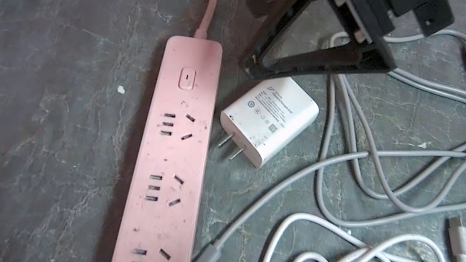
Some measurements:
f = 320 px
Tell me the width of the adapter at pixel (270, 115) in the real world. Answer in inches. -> 2.5
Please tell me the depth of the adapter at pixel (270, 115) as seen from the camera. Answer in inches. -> 9.1
